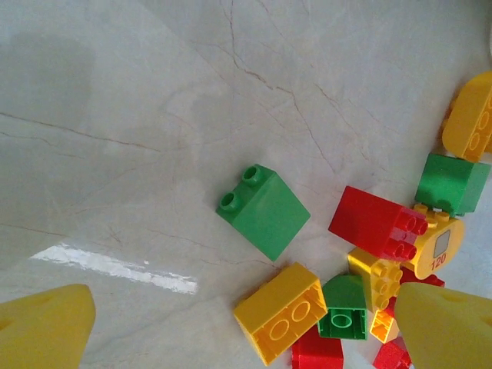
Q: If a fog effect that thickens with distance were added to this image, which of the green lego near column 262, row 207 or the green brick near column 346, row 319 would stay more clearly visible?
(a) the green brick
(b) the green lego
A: (b)
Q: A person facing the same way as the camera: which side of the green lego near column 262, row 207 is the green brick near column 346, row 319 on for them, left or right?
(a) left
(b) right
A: (b)
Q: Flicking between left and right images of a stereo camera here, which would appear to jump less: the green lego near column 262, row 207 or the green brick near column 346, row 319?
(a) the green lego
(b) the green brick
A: (b)
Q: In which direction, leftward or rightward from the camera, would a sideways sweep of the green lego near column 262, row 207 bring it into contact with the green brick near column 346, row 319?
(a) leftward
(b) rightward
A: (b)
